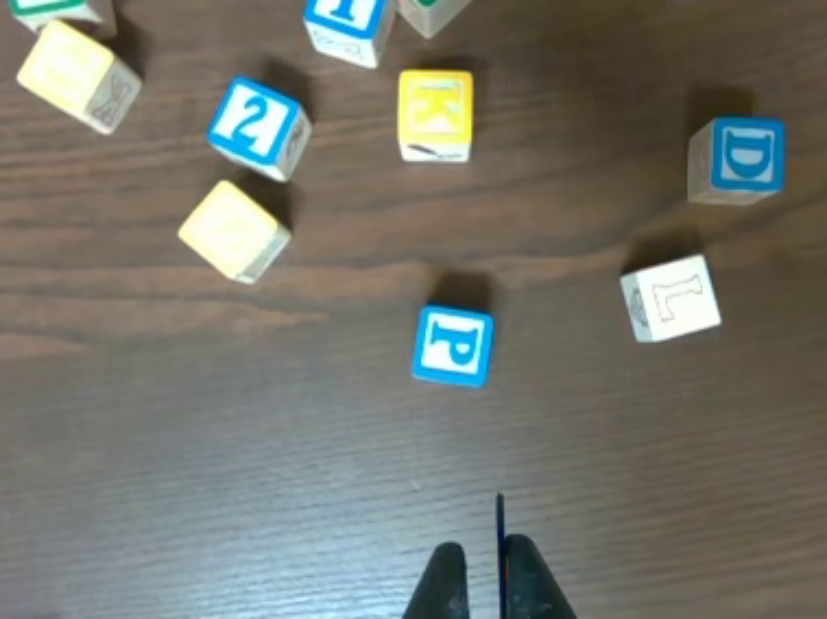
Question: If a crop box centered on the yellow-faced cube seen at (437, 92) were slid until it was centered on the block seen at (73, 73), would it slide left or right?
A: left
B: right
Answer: A

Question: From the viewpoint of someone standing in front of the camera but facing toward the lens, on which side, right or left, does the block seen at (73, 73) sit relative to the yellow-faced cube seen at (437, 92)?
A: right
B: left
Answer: A

